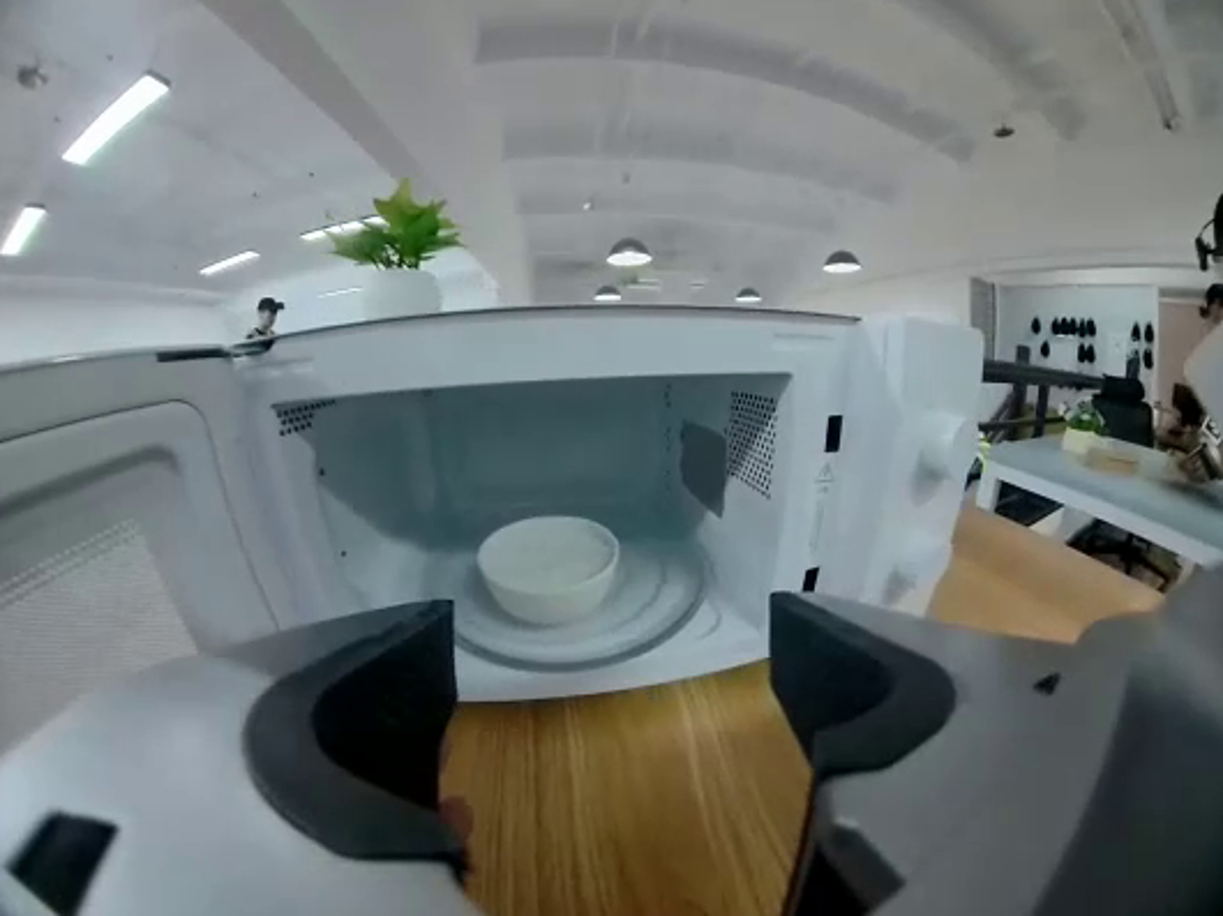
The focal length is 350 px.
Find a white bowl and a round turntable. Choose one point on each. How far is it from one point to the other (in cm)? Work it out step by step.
White bowl: pixel (548, 566), depth ≈ 23.3 cm
Round turntable: pixel (670, 617), depth ≈ 23.4 cm
Offset across the image ≈ 9.6 cm
Depth offset = 23.4 - 23.3 = 0.1 cm
Distance = √(offset across the image² + depth offset²) = √(9.6² + 0.1²) = 9.6 cm
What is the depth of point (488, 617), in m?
0.227
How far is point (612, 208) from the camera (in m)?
4.597
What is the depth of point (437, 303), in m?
0.243
